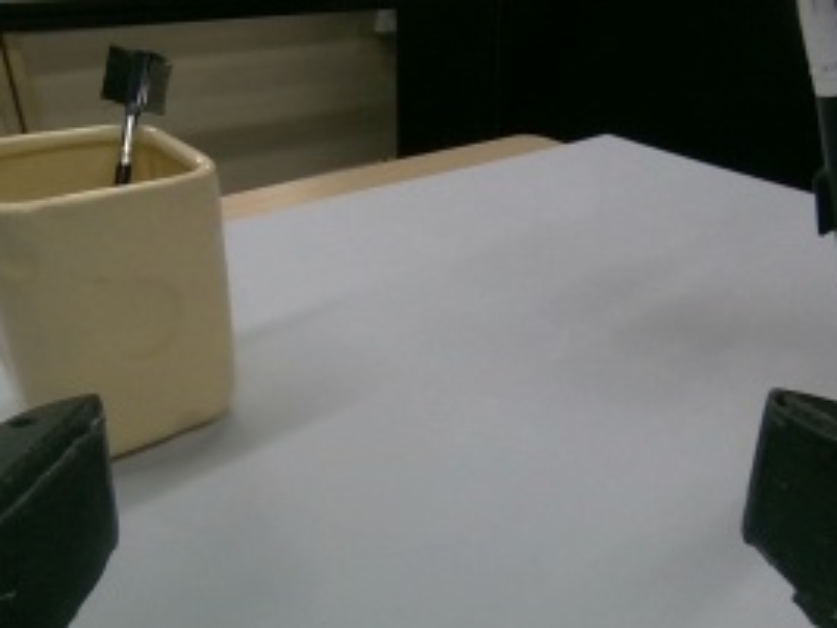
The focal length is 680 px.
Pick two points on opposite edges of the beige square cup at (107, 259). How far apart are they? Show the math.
Real size ≈ 12.9 cm
Endpoints: (65, 131), (165, 437)
Size in the image = √((165 - 65)² + (437 - 131)²) = 322 px
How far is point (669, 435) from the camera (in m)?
0.295
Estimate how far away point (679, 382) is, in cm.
32.8
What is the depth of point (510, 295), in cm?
39.8
